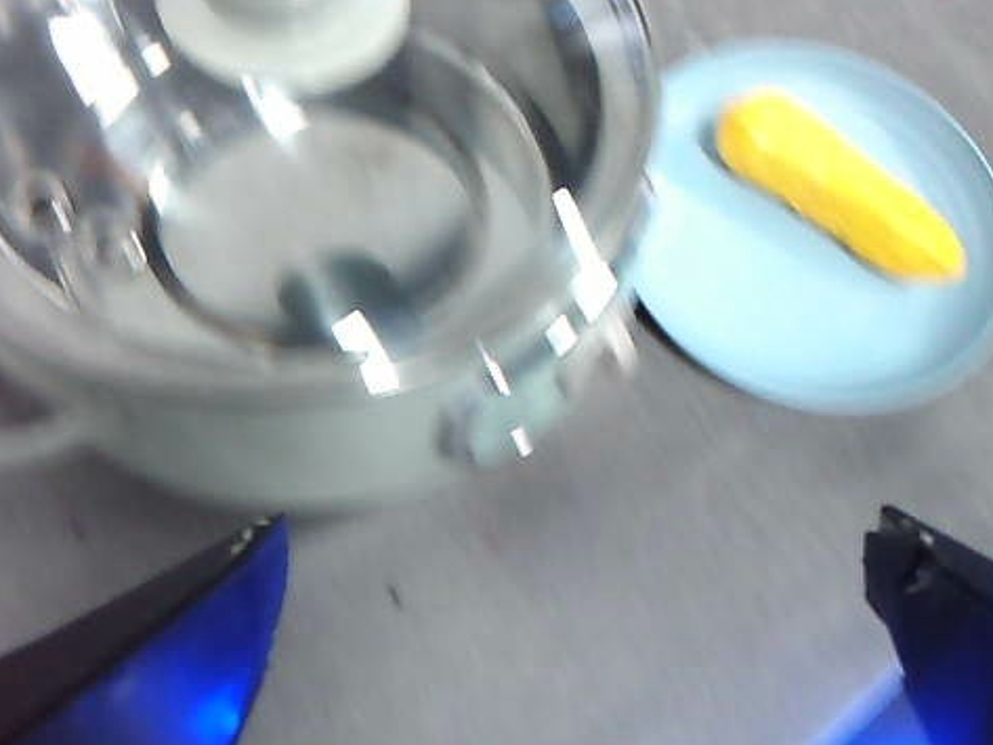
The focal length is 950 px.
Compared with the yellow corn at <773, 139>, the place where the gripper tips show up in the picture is lower.
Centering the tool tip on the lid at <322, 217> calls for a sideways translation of 11.1 centimeters left.
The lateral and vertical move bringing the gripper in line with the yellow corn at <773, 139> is 8.9 centimeters right and 0.8 centimeters up.
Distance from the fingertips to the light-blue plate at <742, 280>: 32.9 centimeters.
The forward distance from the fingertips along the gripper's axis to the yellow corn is 33.7 centimeters.
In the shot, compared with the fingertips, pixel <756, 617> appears lower.
